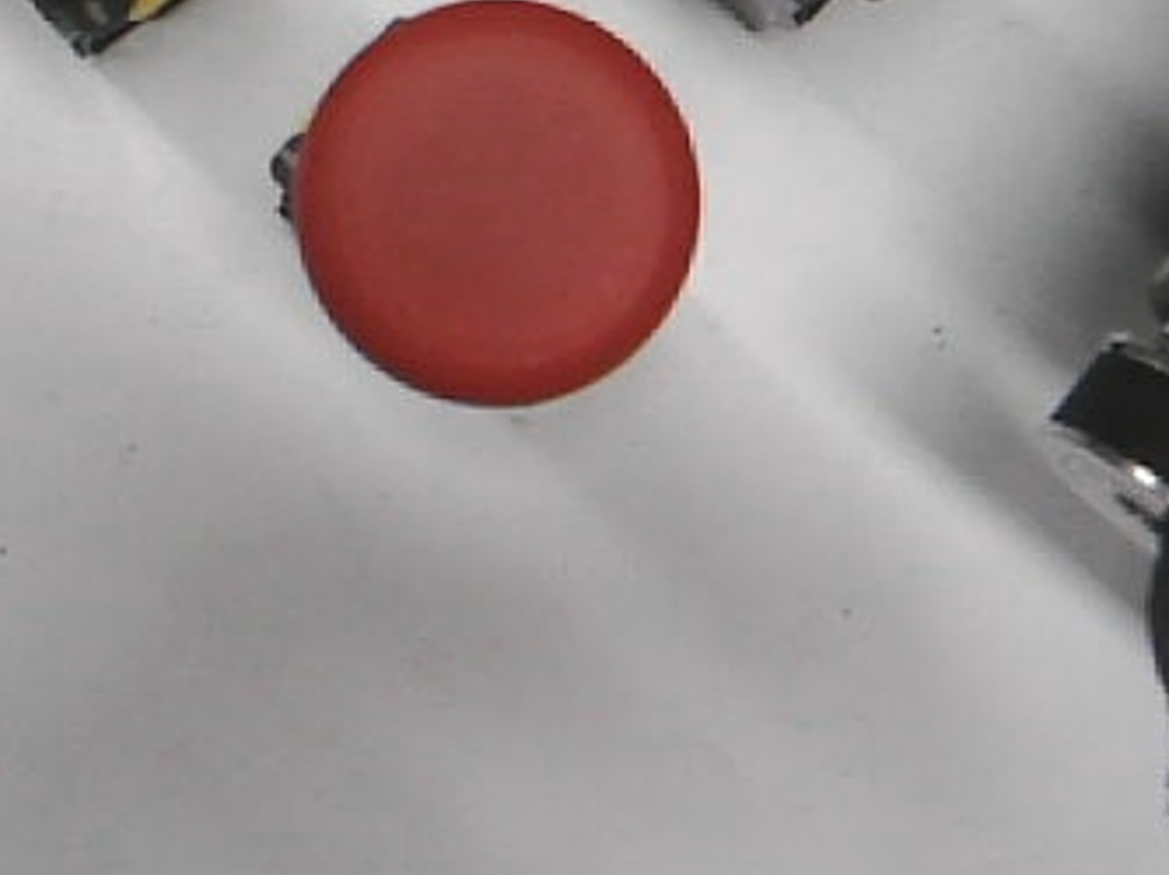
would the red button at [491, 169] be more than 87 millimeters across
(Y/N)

N

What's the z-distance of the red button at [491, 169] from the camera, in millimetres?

159

